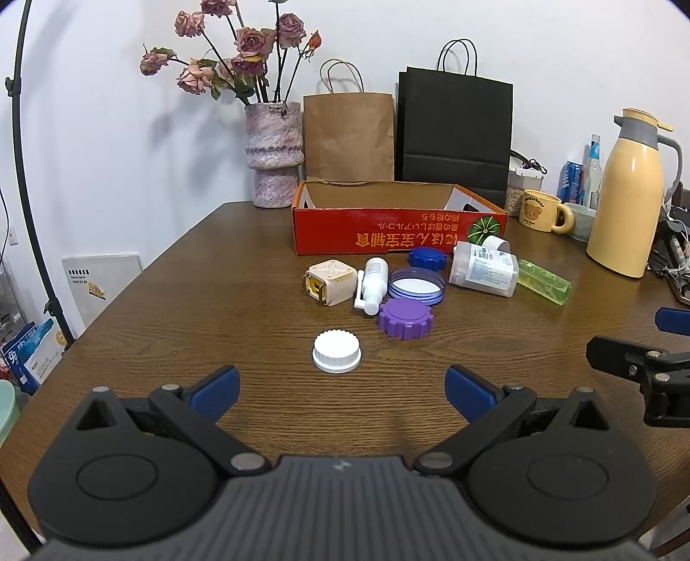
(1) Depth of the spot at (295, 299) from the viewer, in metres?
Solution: approx. 0.364 m
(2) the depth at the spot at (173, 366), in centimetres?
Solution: approx. 25.7 cm
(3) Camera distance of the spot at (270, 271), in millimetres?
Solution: approx. 426 mm
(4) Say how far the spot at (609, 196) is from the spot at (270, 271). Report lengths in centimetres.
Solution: approx. 61.3 cm
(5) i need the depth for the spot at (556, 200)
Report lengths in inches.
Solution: approx. 24.8 in
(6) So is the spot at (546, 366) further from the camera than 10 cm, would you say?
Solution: yes
